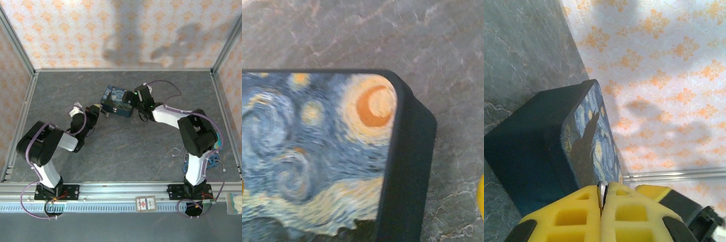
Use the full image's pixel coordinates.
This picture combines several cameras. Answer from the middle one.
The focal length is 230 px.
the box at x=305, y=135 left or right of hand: left
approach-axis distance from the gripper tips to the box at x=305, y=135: 3.2 cm
